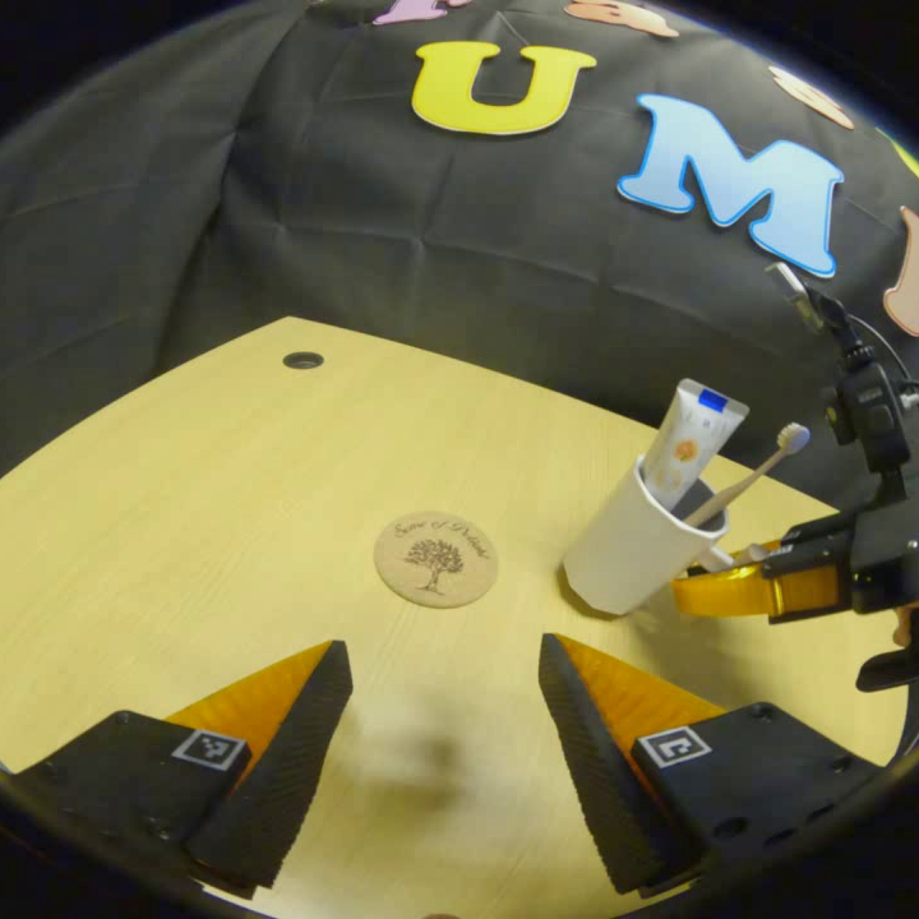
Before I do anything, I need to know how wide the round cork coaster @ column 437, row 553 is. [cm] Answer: 9.3
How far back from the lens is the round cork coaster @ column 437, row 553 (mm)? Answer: 296
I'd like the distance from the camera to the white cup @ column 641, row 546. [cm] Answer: 23.5
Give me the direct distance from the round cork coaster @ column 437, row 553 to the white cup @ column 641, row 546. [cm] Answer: 14.6
